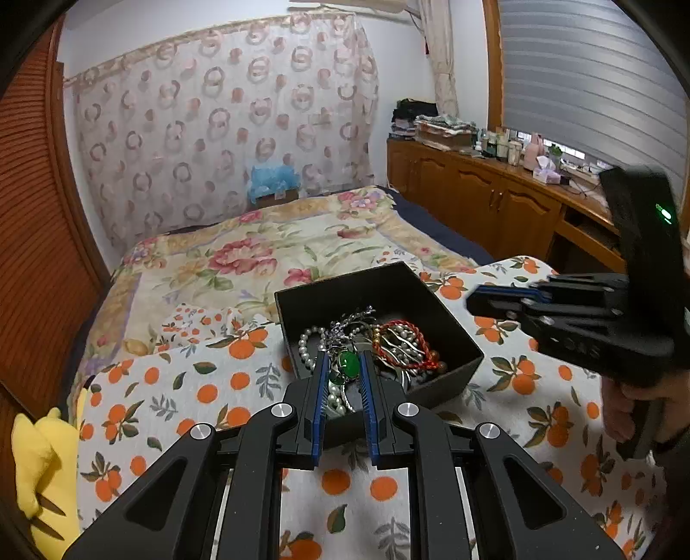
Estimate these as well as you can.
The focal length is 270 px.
Q: Quick check: how far is the black open box at 448,318 from the surface at 258,296?
1. 64.5 centimetres
2. 31.6 centimetres
A: 1
Q: Of the green-stone pendant at 347,364 and the surface at 317,96, which sits deeper in the scene?
1. the green-stone pendant at 347,364
2. the surface at 317,96
A: 2
Q: At what distance from the camera does the surface at 569,258 appear?
1. 49.2 centimetres
2. 10.2 centimetres
3. 22.4 centimetres
4. 108.1 centimetres
A: 4
Q: Check whether the surface at 479,289 lies at a greater depth than the surface at 542,254.
1. Yes
2. No
A: 2
Q: Between the surface at 258,296 and the black open box at 448,318, which is further from where the shot was taken?
1. the surface at 258,296
2. the black open box at 448,318
A: 1
Q: Depth ordering question: the orange-print cloth at 206,388 in front of the surface at 164,279 relative to the camera?
1. Yes
2. No
A: 1
Q: what depth is the surface at 283,494 at
1. 14.5 centimetres
2. 7.4 centimetres
3. 56.2 centimetres
4. 28.6 centimetres
A: 1
